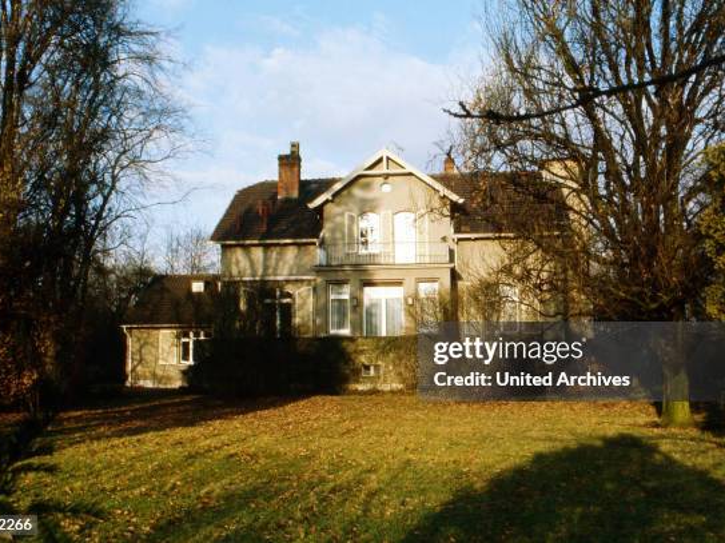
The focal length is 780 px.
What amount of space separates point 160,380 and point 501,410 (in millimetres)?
20308

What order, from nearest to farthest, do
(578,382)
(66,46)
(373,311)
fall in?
1. (66,46)
2. (578,382)
3. (373,311)

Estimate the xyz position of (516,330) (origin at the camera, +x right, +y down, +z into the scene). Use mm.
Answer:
(5301, 2030, 27083)

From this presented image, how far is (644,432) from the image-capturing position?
17.2 metres

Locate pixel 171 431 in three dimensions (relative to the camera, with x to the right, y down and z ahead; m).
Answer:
(-4.36, 3.66, 17.73)

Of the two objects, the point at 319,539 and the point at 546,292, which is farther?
the point at 546,292

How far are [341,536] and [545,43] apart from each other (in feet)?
44.0

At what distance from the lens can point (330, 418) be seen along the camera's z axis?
21.0 meters

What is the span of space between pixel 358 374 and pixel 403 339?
2472mm

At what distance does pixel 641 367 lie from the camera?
78.9 ft

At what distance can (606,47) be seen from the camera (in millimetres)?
17474

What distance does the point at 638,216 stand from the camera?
1751 cm

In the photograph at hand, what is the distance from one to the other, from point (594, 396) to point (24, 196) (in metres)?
18.3

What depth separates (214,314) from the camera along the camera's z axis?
3131cm

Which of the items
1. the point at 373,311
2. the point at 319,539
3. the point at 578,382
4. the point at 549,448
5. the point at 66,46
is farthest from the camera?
the point at 373,311

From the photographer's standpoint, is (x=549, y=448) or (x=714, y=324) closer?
(x=549, y=448)

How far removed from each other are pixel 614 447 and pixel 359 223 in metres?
19.3

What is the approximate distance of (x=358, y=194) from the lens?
32.5 meters

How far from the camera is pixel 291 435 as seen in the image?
1691 cm

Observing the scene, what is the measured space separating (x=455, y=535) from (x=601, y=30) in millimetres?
13093

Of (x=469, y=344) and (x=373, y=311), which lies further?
(x=373, y=311)

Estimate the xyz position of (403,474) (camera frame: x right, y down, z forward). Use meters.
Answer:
(0.61, 3.00, 11.53)

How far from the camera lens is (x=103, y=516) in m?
2.26
